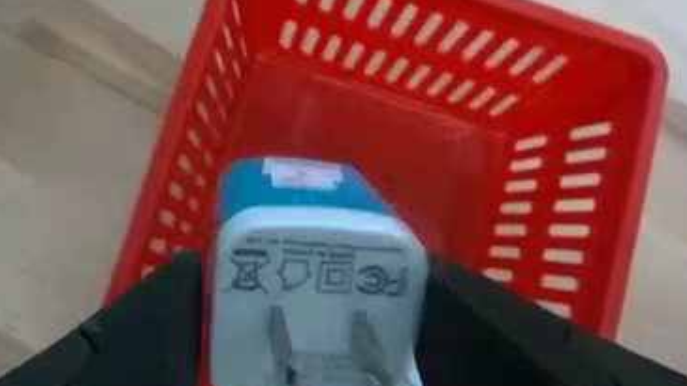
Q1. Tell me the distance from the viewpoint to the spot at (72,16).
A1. 7.8 in

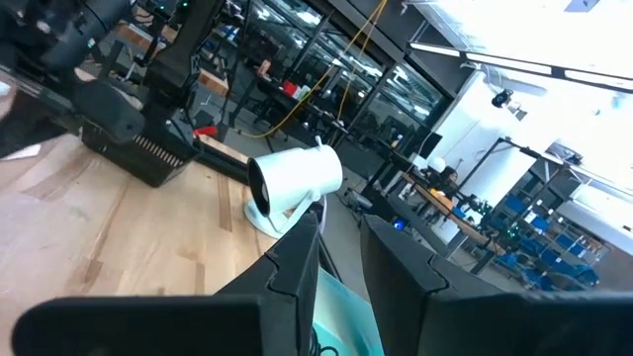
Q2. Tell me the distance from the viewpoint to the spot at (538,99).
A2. 161.0 in

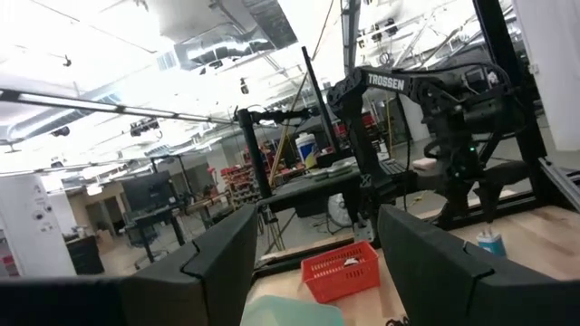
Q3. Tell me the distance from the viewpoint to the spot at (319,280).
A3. 21.8 in

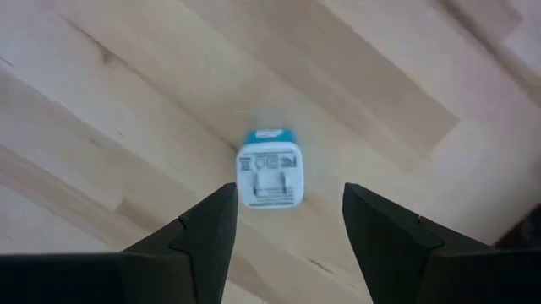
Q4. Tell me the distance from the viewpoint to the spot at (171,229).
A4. 2.7 in

